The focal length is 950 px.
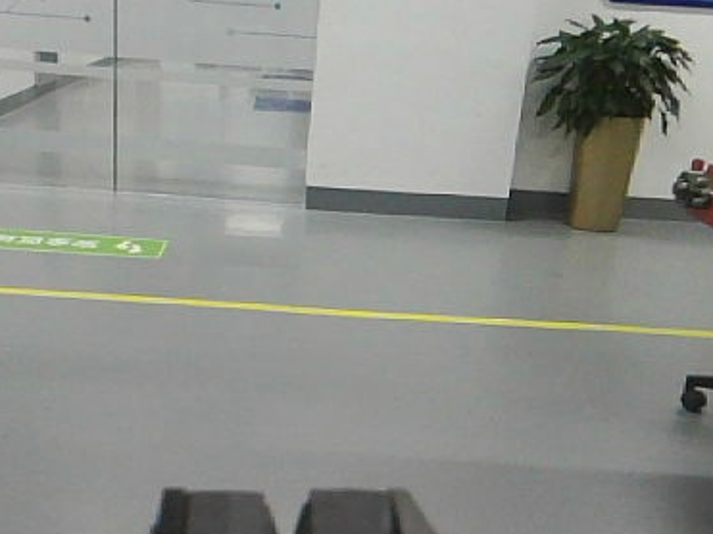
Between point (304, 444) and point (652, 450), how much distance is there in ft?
2.735

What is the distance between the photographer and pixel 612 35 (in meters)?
4.208

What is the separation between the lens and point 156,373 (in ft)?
8.111

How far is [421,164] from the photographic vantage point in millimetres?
4423

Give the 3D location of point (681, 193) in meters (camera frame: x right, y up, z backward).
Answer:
(0.557, 0.126, -1.698)

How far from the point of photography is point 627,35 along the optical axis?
13.729ft

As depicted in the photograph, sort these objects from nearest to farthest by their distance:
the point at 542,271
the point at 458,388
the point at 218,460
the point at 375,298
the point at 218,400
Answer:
the point at 218,460 → the point at 218,400 → the point at 458,388 → the point at 375,298 → the point at 542,271

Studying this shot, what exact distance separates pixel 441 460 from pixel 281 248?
1.716 metres

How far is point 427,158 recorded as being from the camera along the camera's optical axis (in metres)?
4.417

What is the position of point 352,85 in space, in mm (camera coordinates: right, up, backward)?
(-18, 816, -4320)

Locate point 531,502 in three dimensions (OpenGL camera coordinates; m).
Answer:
(0.367, -0.497, -2.017)

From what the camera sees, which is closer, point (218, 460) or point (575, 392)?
point (218, 460)

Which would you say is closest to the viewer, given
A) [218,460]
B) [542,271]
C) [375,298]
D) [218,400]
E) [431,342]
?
[218,460]

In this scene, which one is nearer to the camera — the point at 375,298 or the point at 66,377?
the point at 66,377

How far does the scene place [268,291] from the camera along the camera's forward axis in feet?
10.557

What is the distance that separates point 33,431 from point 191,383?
1.493 ft

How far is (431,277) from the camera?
138.87 inches

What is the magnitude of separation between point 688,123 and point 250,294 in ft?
8.382

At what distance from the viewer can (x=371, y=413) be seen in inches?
92.70

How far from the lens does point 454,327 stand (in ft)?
9.925

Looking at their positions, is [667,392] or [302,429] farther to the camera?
[667,392]

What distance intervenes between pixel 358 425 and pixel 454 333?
2.503 feet

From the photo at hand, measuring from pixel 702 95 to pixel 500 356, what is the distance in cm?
241.5
